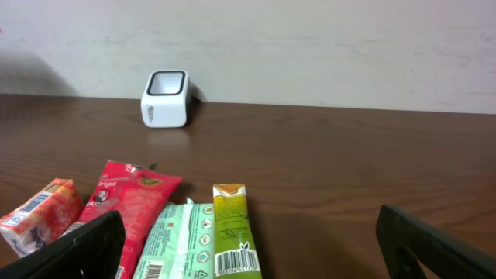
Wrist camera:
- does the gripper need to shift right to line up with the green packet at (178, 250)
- No
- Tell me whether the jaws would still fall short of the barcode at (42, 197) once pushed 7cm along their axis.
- Yes
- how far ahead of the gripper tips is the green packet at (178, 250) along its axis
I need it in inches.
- Looking down the gripper's axis, the fingertips are behind the green packet at (178, 250) by 4.2in.
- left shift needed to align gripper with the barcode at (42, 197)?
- Yes
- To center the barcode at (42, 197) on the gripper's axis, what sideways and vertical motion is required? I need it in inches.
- To center the barcode at (42, 197) on the tool axis, the gripper moves 8.8in to the left and 3.9in down.
